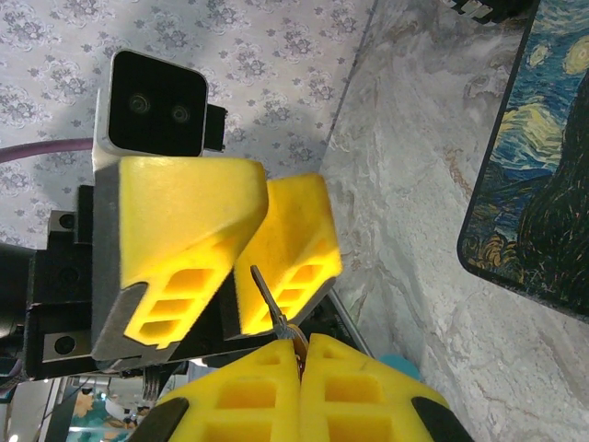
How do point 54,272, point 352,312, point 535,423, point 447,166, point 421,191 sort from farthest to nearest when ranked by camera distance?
point 352,312, point 421,191, point 447,166, point 535,423, point 54,272

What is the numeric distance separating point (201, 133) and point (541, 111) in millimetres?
148

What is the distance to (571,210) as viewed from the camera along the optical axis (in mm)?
133

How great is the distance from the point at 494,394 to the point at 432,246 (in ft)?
0.420

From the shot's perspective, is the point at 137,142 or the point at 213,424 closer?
the point at 213,424

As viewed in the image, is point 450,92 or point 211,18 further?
point 211,18

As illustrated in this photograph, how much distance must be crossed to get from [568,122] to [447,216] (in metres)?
0.177

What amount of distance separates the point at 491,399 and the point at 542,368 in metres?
0.044

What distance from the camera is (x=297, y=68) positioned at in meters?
0.597

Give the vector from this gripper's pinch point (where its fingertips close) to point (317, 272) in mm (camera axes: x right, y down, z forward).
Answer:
(6, -19, 20)

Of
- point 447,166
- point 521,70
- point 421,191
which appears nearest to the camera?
point 521,70

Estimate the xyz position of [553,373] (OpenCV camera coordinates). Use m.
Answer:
(0.149, 0.089, 0.206)

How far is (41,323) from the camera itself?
12.7 cm

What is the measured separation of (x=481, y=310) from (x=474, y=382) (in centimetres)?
5.1

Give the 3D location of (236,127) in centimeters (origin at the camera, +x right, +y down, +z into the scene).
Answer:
(-10.0, -15.7, 60.7)

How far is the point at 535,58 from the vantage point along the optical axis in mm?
163

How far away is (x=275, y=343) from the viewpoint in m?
0.087

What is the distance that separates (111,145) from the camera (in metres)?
0.137

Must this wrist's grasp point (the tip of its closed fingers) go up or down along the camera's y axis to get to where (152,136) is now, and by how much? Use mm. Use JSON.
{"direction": "up", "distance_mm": 70}

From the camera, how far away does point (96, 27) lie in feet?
1.688

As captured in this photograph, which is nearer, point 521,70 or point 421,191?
point 521,70

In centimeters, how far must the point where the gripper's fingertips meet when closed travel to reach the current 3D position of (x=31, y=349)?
9.5

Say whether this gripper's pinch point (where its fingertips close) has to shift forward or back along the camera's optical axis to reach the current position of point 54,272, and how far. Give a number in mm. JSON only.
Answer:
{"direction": "forward", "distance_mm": 40}

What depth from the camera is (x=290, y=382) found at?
69 mm

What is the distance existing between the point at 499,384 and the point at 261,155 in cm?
49.6

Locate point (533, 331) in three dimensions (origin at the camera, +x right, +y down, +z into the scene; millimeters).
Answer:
(148, 69, 222)

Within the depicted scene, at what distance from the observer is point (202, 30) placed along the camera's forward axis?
0.545m
